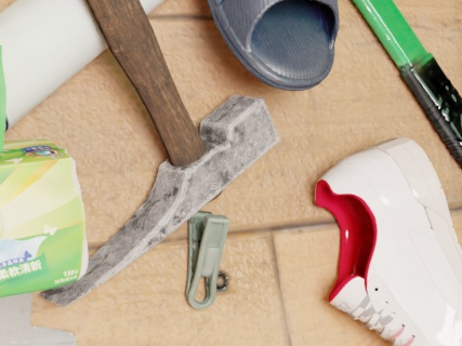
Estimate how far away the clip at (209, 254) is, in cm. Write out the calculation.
Endpoints: (209, 212), (204, 309)
Real size ≈ 7.3 cm
Apparent size = √((209 - 204)² + (309 - 212)²) = 97 px
Focal length ≈ 990 px
Depth = focal length · real size / apparent size = 990 · 7.3 / 97 = 74.5 cm
